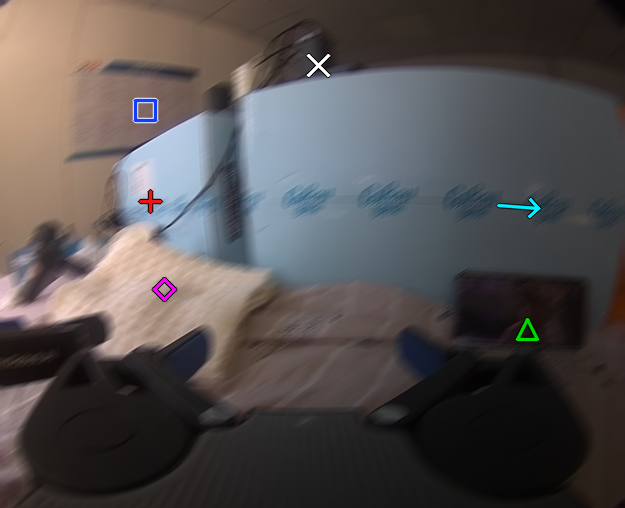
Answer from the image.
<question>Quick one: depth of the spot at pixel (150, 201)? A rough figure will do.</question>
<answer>Around 54 centimeters.</answer>
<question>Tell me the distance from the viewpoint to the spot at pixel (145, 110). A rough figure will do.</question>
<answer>181 centimeters from the camera.</answer>
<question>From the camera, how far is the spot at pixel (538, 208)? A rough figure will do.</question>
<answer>The camera is 21 centimeters from the spot at pixel (538, 208).</answer>
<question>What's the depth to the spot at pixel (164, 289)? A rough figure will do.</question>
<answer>That's 29 centimeters.</answer>
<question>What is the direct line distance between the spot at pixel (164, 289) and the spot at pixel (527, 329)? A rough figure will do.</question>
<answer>Best guess: 37 centimeters.</answer>
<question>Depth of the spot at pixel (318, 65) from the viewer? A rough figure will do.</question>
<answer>Looks like 33 centimeters.</answer>
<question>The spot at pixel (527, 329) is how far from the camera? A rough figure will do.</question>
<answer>About 22 centimeters from the camera.</answer>
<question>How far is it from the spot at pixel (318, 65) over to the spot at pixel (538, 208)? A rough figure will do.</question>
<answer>I'd say 32 centimeters.</answer>
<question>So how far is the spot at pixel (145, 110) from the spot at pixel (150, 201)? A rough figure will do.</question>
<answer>I get 189 centimeters.</answer>
